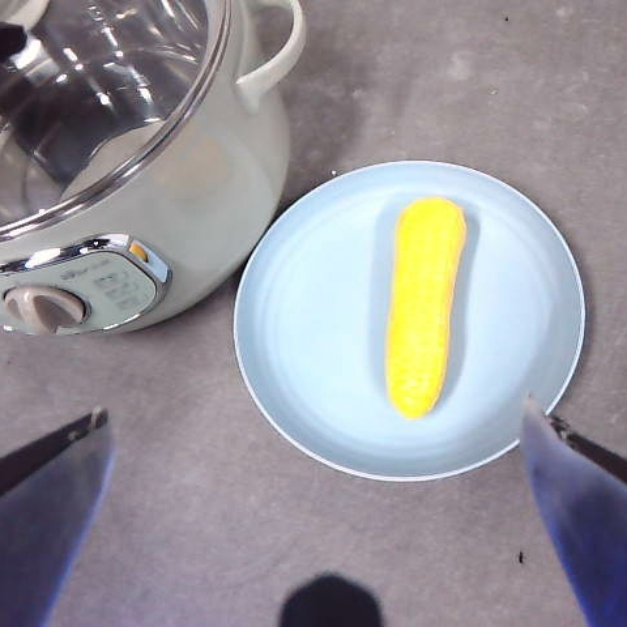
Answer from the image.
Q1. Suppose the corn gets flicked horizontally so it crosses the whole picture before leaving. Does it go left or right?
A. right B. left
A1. B

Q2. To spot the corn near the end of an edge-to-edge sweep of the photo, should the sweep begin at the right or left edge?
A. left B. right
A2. A

